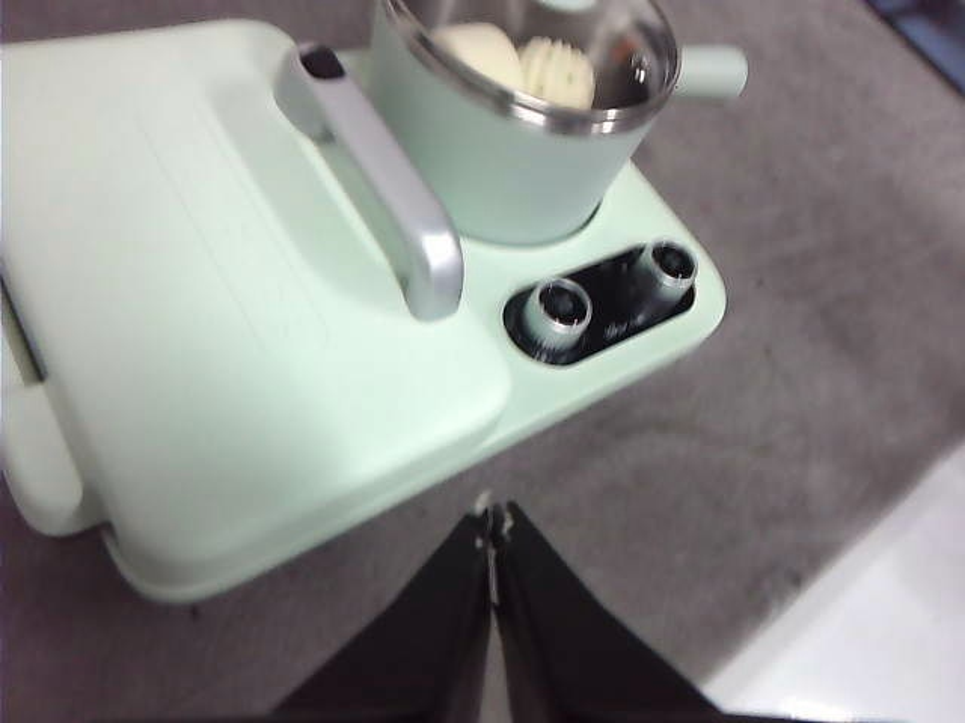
What's the grasp width for the knob at (558, 312), in cm?
Answer: 3.3
the knob at (558, 312) or the handle at (317, 94) nearer to camera
Answer: handle
